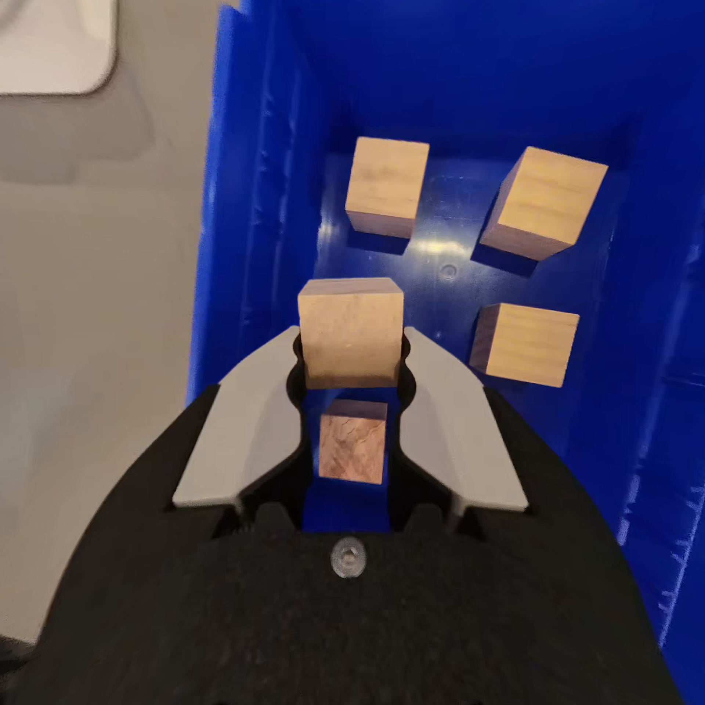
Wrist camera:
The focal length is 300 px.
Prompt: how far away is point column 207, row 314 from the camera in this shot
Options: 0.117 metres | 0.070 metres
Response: 0.117 metres

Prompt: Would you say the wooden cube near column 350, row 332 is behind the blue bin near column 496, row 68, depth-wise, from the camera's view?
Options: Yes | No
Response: No

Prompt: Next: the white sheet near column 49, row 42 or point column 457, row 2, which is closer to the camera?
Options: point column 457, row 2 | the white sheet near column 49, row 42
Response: point column 457, row 2

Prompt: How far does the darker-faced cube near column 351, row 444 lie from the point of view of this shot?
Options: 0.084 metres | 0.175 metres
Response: 0.175 metres

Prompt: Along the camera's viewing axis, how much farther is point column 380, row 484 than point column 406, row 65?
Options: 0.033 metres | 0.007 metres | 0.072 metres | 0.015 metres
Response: 0.072 metres

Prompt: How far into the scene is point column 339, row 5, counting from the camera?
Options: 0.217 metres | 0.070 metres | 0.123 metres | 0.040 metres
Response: 0.123 metres

